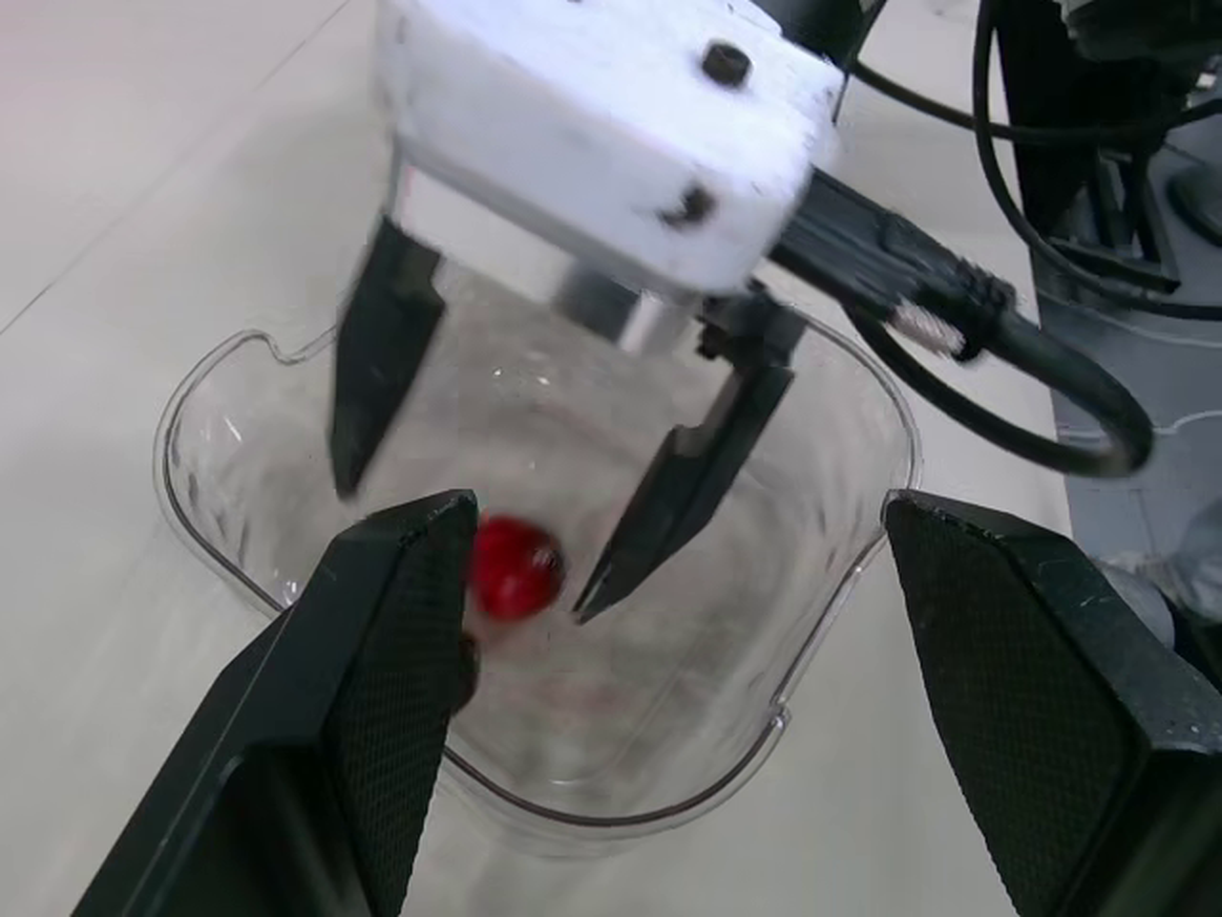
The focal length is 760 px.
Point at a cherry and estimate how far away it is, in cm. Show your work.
Location: (516, 554)
Opposite edges: (517, 518), (517, 619)
Apparent span = 619 - 518 = 101 px
True span ≈ 3.0 cm
Distance = focal length × true span / apparent span = 760 × 3.0 / 101 = 22.6 cm
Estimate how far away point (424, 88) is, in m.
0.081
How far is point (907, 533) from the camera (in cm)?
9.7
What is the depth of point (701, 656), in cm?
23.1
